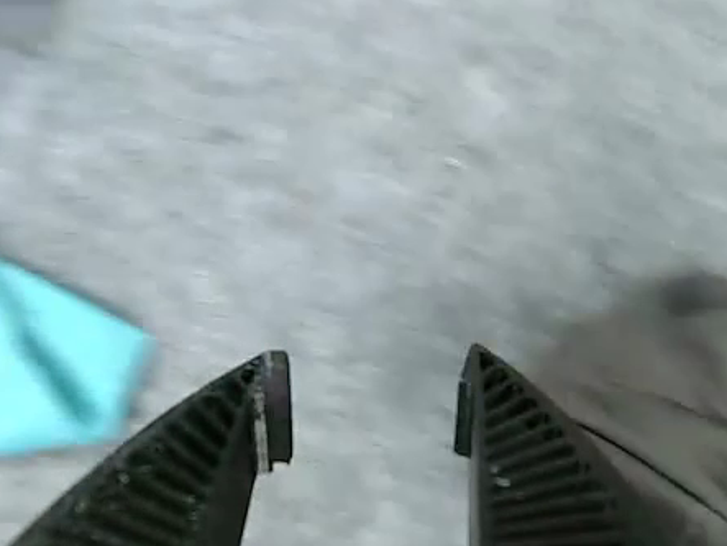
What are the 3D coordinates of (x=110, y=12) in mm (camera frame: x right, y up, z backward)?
(-68, 70, -197)

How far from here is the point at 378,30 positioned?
0.711ft

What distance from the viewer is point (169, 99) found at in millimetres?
200

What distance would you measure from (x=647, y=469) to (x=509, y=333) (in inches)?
2.09

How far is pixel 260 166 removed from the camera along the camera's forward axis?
0.205 m

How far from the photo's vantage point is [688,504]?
220 millimetres

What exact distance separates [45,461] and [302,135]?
0.111 m

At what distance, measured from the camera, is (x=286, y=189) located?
207 mm

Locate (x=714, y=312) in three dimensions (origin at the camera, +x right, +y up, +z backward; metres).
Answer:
(0.104, -0.012, -0.229)

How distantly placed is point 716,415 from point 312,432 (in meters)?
0.117

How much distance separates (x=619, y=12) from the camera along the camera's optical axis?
0.768 feet

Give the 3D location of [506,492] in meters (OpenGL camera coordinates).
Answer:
(0.018, -0.028, -0.097)

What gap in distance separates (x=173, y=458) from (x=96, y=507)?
0.044 feet

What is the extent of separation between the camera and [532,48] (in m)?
0.228

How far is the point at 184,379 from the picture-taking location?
201 mm

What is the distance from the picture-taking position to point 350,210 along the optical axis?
0.211 meters

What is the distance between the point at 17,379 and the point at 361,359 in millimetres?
90

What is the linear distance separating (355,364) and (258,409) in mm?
91
